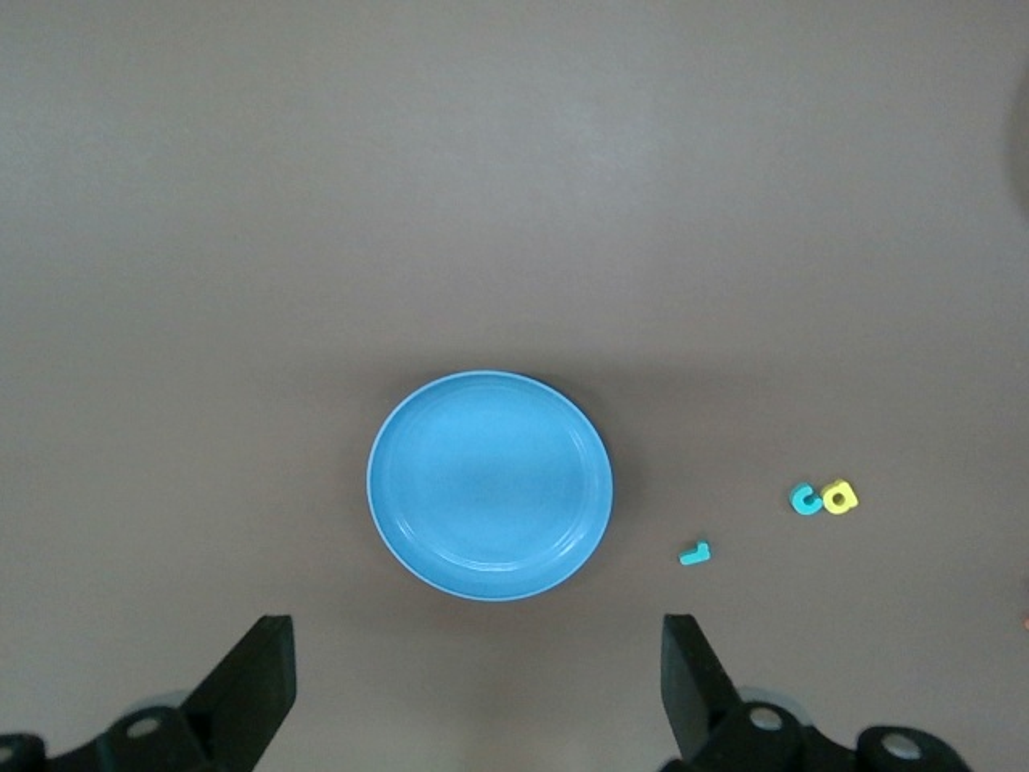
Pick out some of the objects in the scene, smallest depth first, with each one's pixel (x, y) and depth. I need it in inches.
blue plastic letter: [803, 497], 19.9 in
yellow plastic letter: [838, 497], 20.1 in
blue plate: [492, 486], 20.4 in

